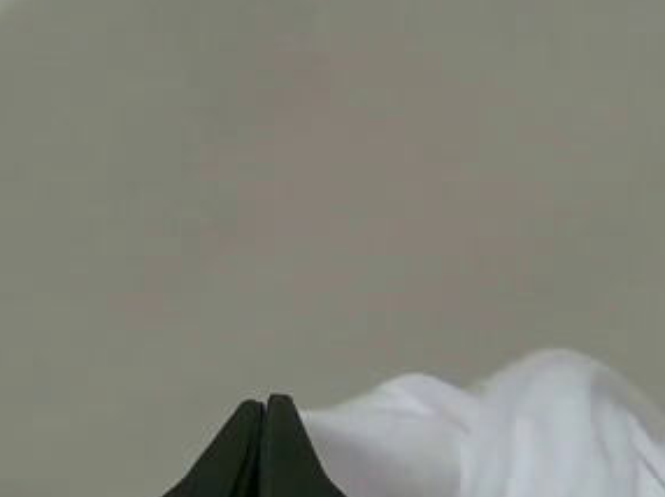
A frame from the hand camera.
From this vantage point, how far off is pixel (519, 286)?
roughly 52.9 cm

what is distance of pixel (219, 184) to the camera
roughly 49.1 cm

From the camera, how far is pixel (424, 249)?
roughly 51.5 cm

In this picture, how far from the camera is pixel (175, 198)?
roughly 49.5 cm

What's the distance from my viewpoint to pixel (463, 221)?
roughly 50.5 cm

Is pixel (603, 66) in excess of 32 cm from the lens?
yes

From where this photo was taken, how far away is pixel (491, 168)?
roughly 48.8 cm

